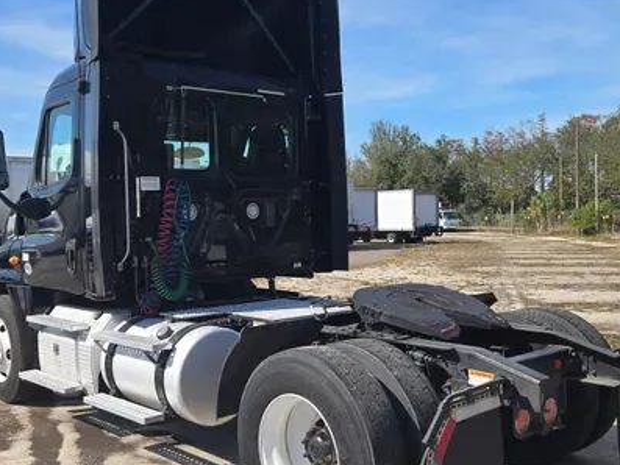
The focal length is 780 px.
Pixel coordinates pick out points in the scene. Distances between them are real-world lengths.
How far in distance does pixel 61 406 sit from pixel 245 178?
277 cm

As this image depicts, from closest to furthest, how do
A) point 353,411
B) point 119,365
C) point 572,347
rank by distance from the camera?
point 353,411 → point 572,347 → point 119,365

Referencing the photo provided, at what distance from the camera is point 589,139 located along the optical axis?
77.0 meters

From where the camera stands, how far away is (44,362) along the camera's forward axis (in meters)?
6.65

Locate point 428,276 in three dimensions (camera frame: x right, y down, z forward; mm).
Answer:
(3333, 1250, 21934)

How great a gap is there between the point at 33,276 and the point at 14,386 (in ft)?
3.45

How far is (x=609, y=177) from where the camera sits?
6634 cm

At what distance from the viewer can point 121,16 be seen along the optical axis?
5.96 m

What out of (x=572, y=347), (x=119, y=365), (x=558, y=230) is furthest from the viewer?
(x=558, y=230)

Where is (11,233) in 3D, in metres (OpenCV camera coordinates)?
(-2.83, 0.01, 7.50)

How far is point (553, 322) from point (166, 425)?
3224mm

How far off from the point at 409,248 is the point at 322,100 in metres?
33.5

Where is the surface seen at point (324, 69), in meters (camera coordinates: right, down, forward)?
(0.12, -1.41, 6.79)

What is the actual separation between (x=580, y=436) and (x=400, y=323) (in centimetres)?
147

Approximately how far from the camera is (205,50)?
6.49 m

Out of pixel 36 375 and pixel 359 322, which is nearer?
pixel 359 322

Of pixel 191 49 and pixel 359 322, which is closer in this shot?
pixel 359 322

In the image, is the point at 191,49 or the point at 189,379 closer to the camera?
the point at 189,379

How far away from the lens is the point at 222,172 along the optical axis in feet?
20.4

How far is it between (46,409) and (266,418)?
3616 mm

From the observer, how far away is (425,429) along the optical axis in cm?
350

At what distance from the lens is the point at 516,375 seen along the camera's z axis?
3.76 m

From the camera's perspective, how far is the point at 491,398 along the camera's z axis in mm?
3540
